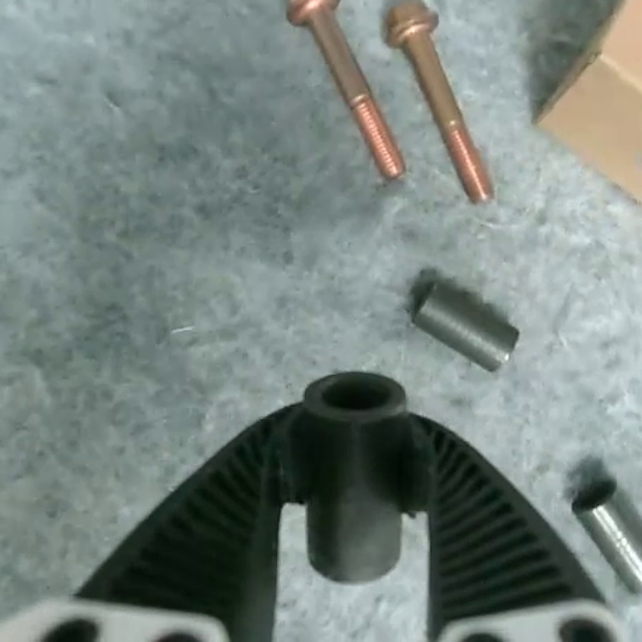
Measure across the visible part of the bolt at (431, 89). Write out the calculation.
True size ~ 6.9 cm
Opposite edges: (402, 0), (463, 188)
Size in pixels = sqrt((463 - 402)**2 + (188 - 0)**2) = 198 px
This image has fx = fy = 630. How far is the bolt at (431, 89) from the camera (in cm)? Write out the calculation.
Distance = focal length * true size / size in pixels = 630 * 6.9 / 198 = 22.0 cm
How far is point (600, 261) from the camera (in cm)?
23.6
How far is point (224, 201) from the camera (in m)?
0.219
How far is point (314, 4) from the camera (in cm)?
22.0
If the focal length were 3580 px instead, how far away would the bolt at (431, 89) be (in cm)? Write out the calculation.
Distance = focal length * true size / size in pixels = 3580 * 6.9 / 198 = 124.8 cm
